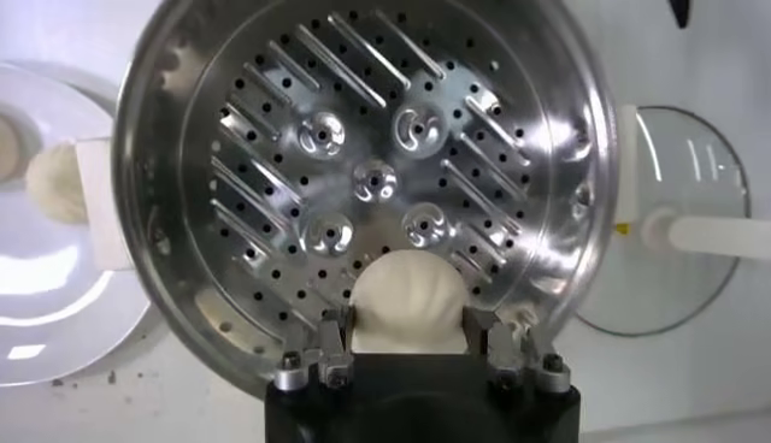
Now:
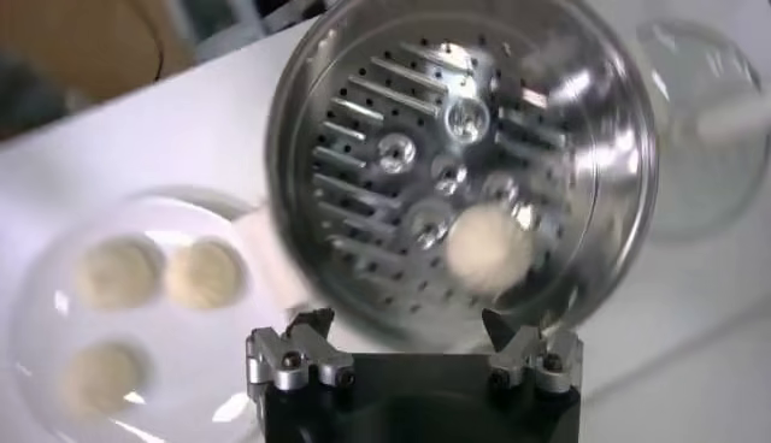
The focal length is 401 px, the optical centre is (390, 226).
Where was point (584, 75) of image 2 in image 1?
[566, 132]
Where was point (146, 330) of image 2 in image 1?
out of view
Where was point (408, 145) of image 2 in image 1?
[339, 130]
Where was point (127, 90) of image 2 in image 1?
out of view
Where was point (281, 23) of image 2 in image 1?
out of view
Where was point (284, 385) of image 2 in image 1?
on the gripper
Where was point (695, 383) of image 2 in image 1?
out of view
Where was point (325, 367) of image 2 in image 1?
on the gripper
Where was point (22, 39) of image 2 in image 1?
out of view
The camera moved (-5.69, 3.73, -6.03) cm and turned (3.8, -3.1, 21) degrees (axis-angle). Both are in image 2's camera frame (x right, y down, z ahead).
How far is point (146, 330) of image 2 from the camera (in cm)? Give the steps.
Match in image 1: out of view, so can't triangulate
Estimated depth ~ 48.2 cm
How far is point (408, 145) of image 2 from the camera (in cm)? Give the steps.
Match in image 1: (339, 130)
Lens distortion: small
With the camera's turn undone = (339, 130) rotated by (-3.8, 3.1, -21) degrees = (335, 178)
Disparity in x = 335 - 408 = -73 px
Pixels from centre = 335 - 390 = -55 px
Depth = (focal length * move right - pixels from centre * move ahead) / disparity = (401 * (-5.69) - (-55) * (-6.03)) / (-73) = (-2281.69 - 331.65) / (-73) = -2613.34 / (-73) = 35.8 cm
